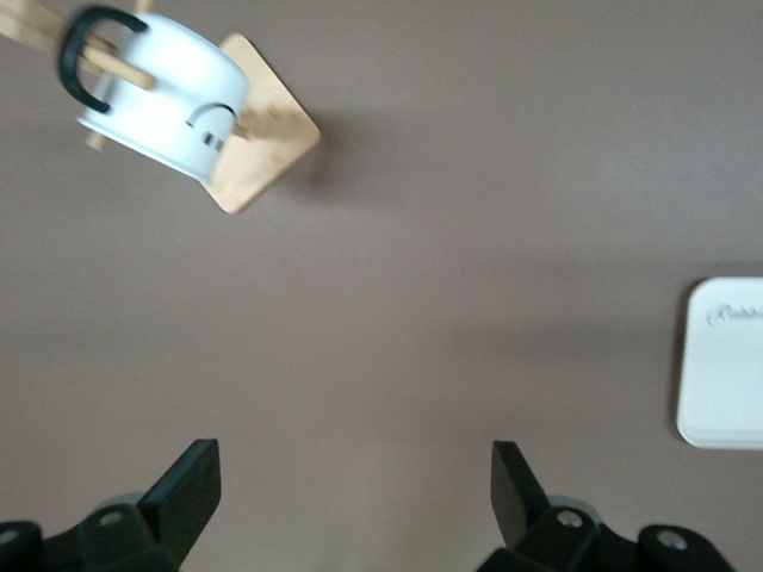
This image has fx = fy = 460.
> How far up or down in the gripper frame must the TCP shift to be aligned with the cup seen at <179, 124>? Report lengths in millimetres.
161 up
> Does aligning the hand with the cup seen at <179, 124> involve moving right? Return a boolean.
false
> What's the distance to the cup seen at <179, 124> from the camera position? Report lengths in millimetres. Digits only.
310
